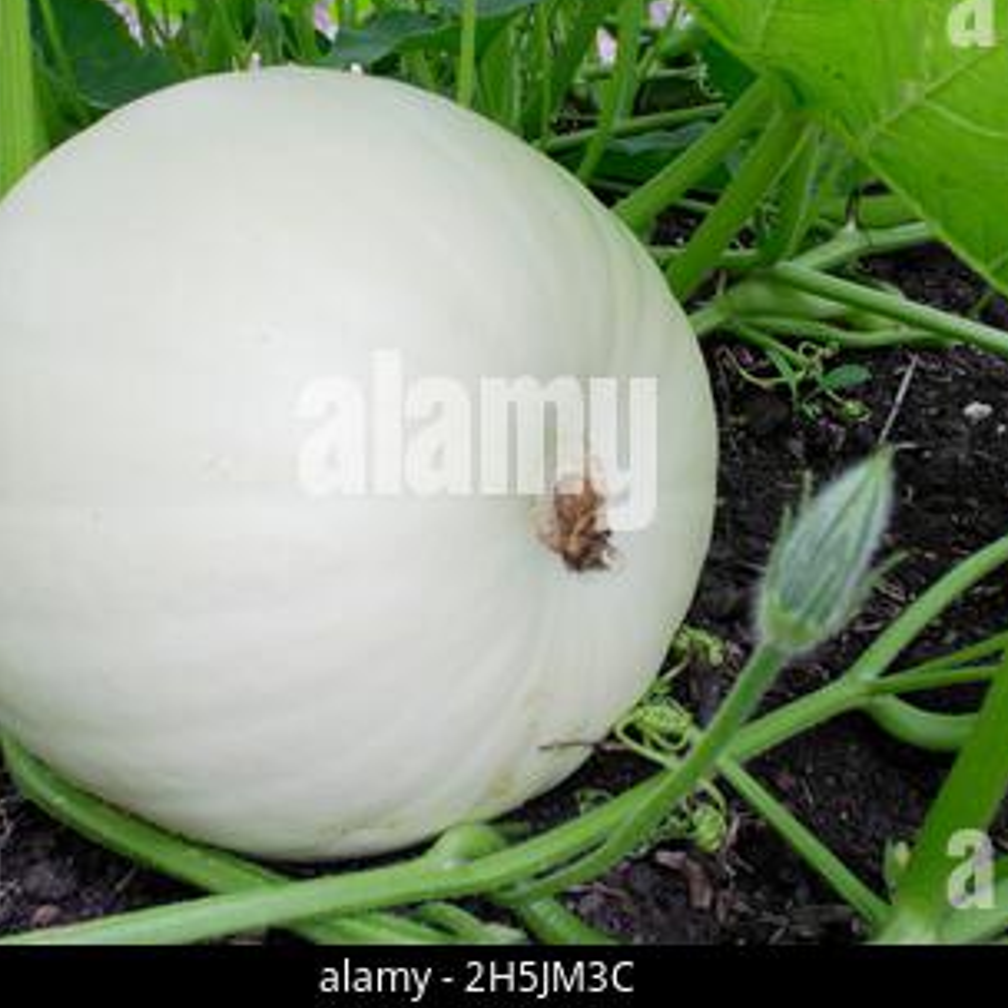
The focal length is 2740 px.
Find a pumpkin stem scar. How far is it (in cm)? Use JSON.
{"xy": [578, 525], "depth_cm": 85.7}
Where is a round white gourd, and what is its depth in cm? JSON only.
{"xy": [207, 502], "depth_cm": 82.1}
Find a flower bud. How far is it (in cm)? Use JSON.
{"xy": [827, 562], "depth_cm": 68.5}
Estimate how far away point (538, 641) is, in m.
0.864
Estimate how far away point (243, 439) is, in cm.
81.9
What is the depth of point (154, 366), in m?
0.829
